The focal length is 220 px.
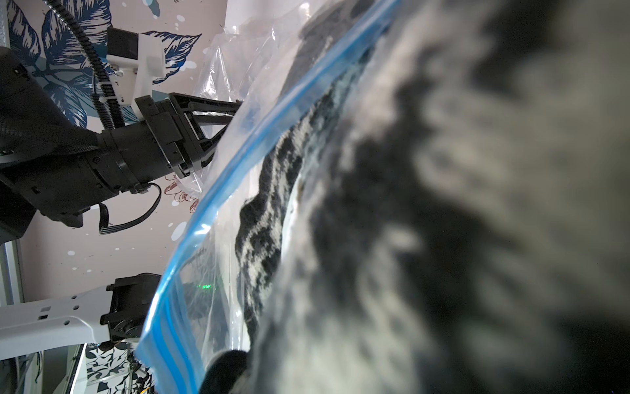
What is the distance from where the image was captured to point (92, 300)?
30.8cm

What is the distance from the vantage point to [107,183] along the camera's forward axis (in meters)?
0.181

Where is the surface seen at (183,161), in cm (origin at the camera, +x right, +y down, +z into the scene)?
(-11.2, -2.7, 18.9)

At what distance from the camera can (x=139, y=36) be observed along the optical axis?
20.3 centimetres

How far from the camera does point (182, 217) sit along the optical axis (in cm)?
64.7

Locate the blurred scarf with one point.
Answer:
[426,204]

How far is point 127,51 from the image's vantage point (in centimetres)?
19.9

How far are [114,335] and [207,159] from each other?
0.274 metres

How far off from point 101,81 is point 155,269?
627 mm

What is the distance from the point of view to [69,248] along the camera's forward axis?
0.540 m

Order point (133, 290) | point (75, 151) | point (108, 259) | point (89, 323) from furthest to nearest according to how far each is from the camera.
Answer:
1. point (108, 259)
2. point (133, 290)
3. point (89, 323)
4. point (75, 151)

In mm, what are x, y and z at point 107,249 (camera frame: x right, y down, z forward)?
(-545, 132, 581)

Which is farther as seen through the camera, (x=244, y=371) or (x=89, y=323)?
(x=89, y=323)

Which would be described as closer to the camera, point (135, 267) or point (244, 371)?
point (244, 371)

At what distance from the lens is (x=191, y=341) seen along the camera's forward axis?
0.510 ft

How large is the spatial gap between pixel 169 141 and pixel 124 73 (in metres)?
0.085

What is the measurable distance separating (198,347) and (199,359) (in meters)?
0.111

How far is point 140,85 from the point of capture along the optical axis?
0.671 feet
